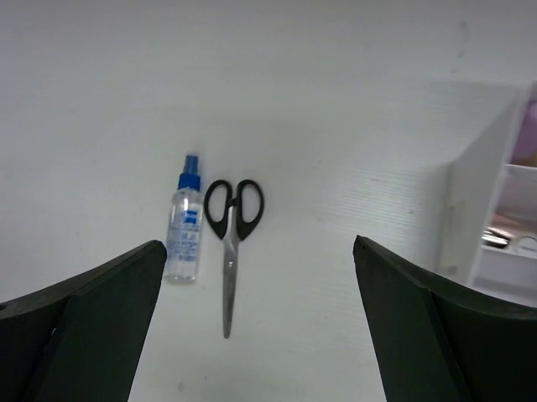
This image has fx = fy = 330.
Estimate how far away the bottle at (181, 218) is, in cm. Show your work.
Physical size ≈ 3.1 cm
Edge pixels: (170, 217), (201, 220)
Size in pixels = √((201 − 170)² + (220 − 217)²) = 31 px
Distance from the camera = focal length × physical size / size in pixels = 330 × 3.1 / 31 = 33.0 cm
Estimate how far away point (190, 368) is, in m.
0.321
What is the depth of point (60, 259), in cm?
37.0
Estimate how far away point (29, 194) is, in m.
0.395
